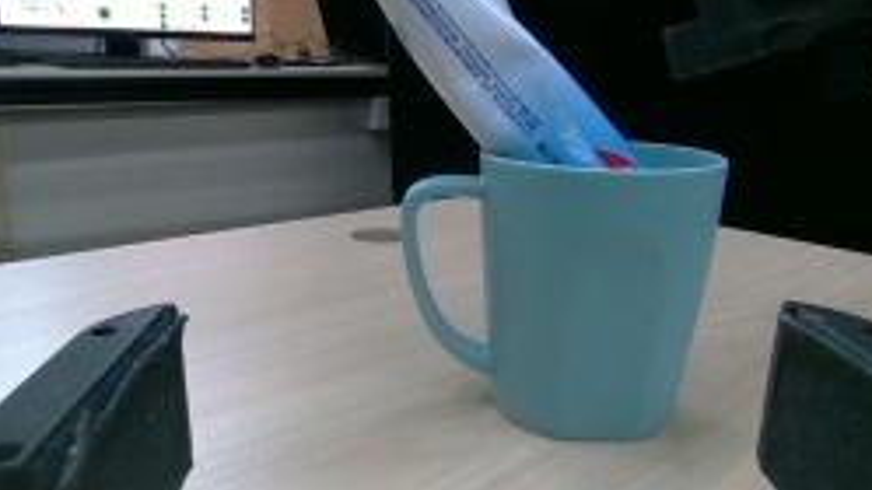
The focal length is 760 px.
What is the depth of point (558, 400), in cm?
27.5
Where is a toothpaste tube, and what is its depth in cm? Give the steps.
Position in the image: (506, 85)
Endpoints: (422, 67), (498, 0)
Apparent span = √((498 - 422)² + (67 - 0)²) = 101 px
Real span ≈ 3.7 cm
Depth = focal length × real span / apparent span = 760 × 3.7 / 101 = 27.8 cm
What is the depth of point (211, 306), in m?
0.420
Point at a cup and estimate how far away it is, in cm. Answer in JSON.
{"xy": [597, 236], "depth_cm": 25.0}
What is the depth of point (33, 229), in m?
1.431
